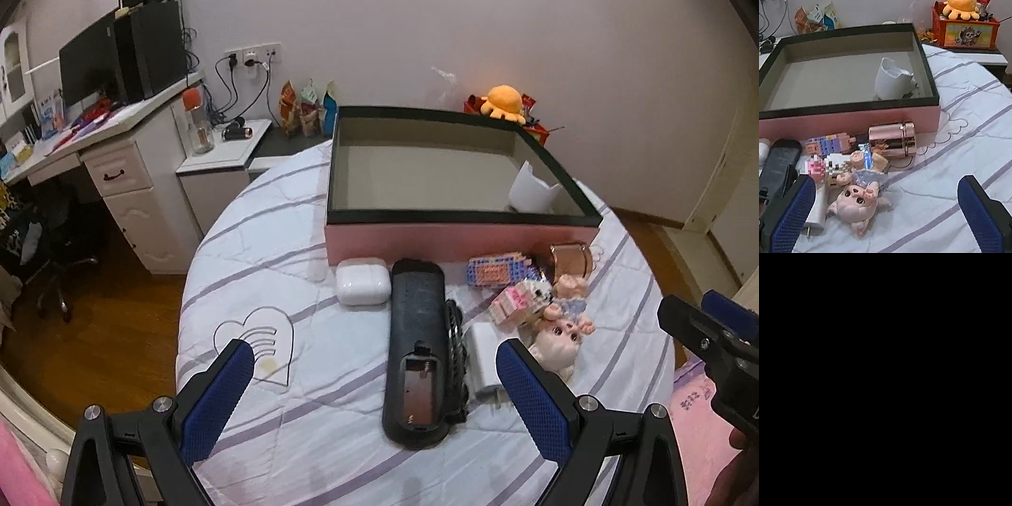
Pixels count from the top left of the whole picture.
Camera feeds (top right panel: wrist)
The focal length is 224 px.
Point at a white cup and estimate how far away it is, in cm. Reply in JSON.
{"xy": [891, 84], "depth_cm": 30.5}
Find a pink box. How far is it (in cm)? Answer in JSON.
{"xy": [839, 122], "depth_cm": 27.6}
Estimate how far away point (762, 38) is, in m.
1.22
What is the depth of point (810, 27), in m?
1.09
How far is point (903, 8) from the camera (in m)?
1.08
